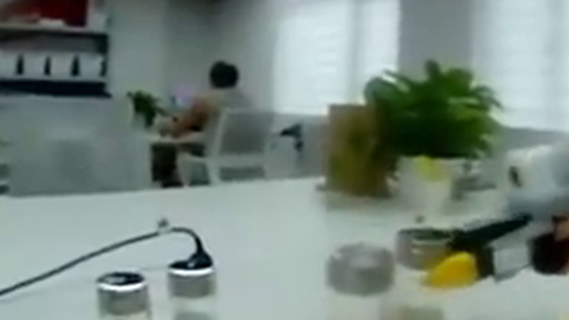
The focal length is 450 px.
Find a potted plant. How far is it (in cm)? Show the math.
Position in the image: (435, 117)
Edges: (386, 153), (496, 98)
Span in pixels = √((496 - 386)² + (153 - 98)²) = 123 px
Actual span ≈ 31.0 cm
Depth = focal length × actual span / span in pixels = 450 × 31.0 / 123 = 113.4 cm
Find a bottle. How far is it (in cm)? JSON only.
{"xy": [358, 269], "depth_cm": 32.8}
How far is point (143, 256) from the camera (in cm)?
64.2
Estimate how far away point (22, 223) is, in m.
0.713
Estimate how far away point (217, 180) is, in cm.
272.8
